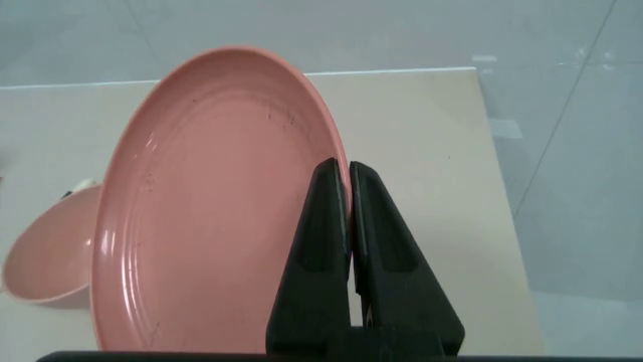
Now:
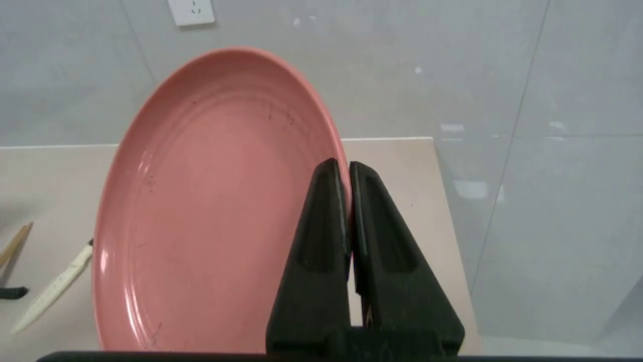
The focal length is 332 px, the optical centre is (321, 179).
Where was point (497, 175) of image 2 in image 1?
[555, 114]
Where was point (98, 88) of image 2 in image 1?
[67, 17]
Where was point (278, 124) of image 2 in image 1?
moved
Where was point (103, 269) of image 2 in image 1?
moved
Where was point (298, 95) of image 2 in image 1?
moved
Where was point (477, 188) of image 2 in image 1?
[526, 131]
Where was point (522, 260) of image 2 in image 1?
[569, 214]
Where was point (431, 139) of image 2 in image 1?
[474, 69]
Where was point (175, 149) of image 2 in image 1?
moved
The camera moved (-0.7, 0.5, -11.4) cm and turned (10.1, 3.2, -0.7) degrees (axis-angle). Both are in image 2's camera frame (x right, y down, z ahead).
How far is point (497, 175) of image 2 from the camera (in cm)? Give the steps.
Match in image 1: (555, 114)
Lens distortion: small
With the camera's turn undone = (555, 114) rotated by (-10.1, -3.2, 0.7) degrees = (525, 177)
Disparity in x = 525 - 497 = 28 px
Pixels from centre = 525 - 321 = 204 px
Depth = (focal length × move right - pixels from centre × move ahead) / disparity = (332 × (-0.7) - 204 × (-11.4)) / 28 = (-232.4 - (-2325.6)) / 28 = 2093.2 / 28 = 74.8 cm
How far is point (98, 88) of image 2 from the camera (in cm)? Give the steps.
Match in image 1: (67, 17)
Lens distortion: small
With the camera's turn undone = (67, 17) rotated by (-10.1, -3.2, 0.7) degrees = (57, 76)
Disparity in x = 57 - 98 = -41 px
Pixels from centre = 57 - 321 = -264 px
Depth = (focal length × move right - pixels from centre × move ahead) / disparity = (332 × (-0.7) - (-264) × (-11.4)) / (-41) = (-232.4 - 3009.6) / (-41) = -3242 / (-41) = 79.1 cm
